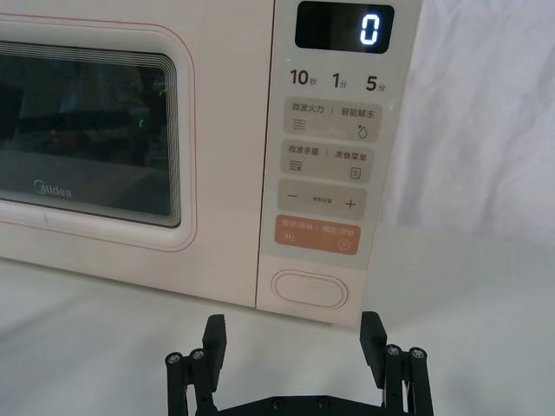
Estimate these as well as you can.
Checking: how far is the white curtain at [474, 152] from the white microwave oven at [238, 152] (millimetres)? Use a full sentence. The distance separating the white curtain at [474, 152] and the white microwave oven at [238, 152] is roughly 421mm.
